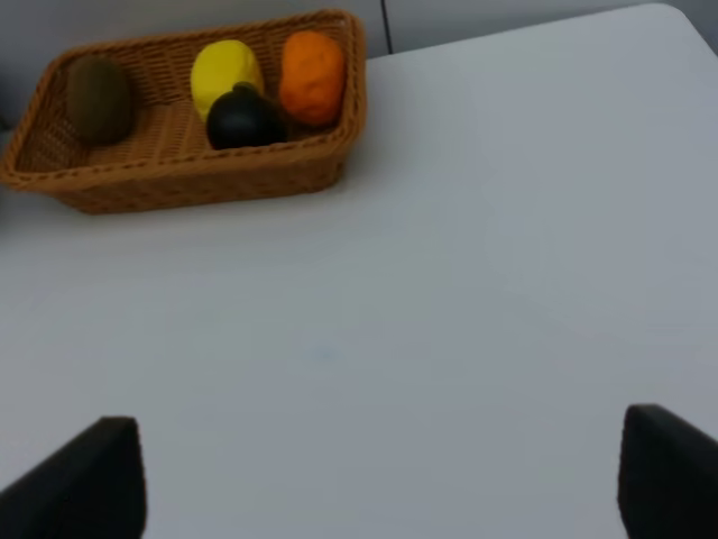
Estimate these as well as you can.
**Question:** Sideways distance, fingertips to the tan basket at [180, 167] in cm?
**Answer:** Best guess: 13.7 cm to the left.

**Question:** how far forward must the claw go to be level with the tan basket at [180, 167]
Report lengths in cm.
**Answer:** 40.9 cm from the fingertips.

